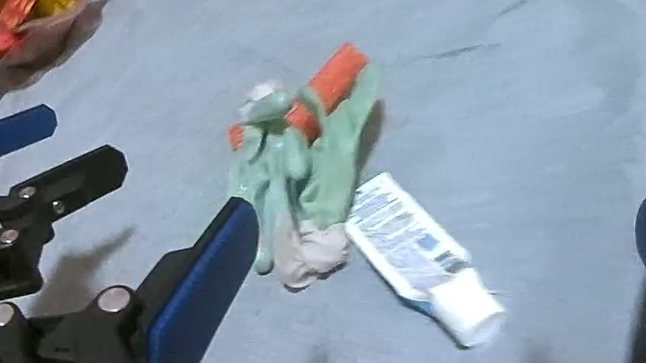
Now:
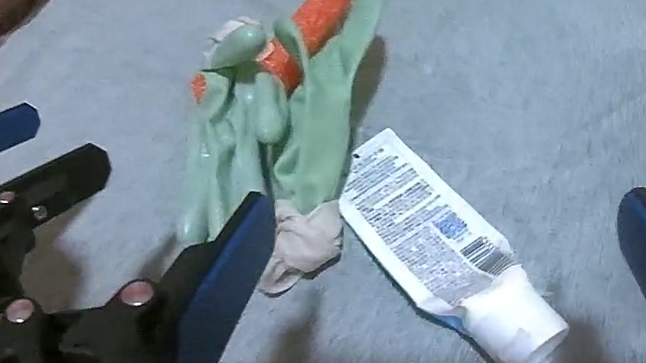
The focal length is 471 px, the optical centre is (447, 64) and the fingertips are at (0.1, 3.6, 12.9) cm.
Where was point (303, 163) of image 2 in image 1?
[321, 195]
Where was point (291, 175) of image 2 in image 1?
[312, 203]
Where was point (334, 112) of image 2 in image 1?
[344, 159]
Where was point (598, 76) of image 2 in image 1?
[548, 133]
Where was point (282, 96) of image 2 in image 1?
[304, 145]
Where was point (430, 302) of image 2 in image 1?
[409, 291]
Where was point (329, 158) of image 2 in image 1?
[340, 193]
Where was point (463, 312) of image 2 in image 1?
[431, 298]
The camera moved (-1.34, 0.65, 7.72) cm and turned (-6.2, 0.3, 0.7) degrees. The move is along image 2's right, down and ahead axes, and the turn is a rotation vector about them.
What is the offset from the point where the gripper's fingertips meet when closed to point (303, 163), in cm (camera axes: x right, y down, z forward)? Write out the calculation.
In image 1: (321, 195)
Lens distortion: too large to triangulate
Depth ~ 18.7 cm
Right of the camera ~ -6.0 cm
Down from the camera ~ 4.1 cm
From the fingertips = (right, down, depth) - fingertips = (-6.0, 4.1, 18.7) - (0.1, 3.6, 12.9) = (-6.1, 0.5, 5.8) cm
Between the fingers? no
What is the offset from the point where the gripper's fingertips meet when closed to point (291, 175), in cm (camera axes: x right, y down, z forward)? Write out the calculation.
In image 1: (312, 203)
Lens distortion: too large to triangulate
Depth ~ 18.6 cm
Right of the camera ~ -6.6 cm
Down from the camera ~ 4.7 cm
From the fingertips = (right, down, depth) - fingertips = (-6.6, 4.7, 18.6) - (0.1, 3.6, 12.9) = (-6.7, 1.1, 5.7) cm
Between the fingers? no
